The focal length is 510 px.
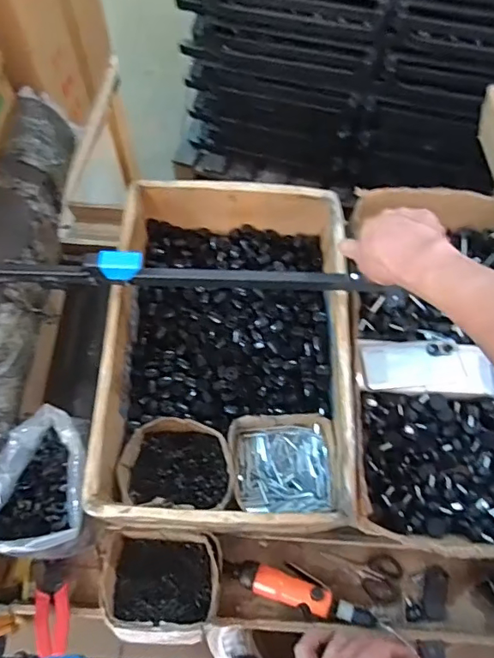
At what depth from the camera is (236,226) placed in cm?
93.5

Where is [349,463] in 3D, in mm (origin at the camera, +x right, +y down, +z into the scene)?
(134, 177, 669)

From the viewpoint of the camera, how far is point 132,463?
2.539 feet

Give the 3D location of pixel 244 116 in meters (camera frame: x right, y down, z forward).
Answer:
(-0.007, -0.688, 1.651)

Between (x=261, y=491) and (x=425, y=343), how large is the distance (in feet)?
1.184

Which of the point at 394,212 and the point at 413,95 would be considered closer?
the point at 394,212

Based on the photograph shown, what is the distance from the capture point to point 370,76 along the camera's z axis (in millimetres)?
1351

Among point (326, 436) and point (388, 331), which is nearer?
point (326, 436)

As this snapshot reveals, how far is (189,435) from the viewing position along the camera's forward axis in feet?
2.662

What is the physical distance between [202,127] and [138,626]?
4.952ft

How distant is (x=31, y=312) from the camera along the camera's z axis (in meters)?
0.758

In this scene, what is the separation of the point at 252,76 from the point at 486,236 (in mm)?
933

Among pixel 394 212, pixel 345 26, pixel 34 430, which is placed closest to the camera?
pixel 394 212

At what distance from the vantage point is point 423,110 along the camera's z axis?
1.414 m

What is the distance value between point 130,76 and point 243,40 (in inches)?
36.94

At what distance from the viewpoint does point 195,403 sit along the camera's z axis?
2.735 ft

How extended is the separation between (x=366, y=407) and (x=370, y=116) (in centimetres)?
99.1

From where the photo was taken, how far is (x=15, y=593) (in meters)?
0.770

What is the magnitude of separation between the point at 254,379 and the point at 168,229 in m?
0.311

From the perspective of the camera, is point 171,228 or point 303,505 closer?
point 303,505

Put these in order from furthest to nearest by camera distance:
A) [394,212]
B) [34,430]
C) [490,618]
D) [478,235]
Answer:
[478,235], [490,618], [34,430], [394,212]

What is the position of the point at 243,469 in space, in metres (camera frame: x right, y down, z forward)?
(-0.006, 0.217, 0.786)

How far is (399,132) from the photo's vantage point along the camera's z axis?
148.0cm
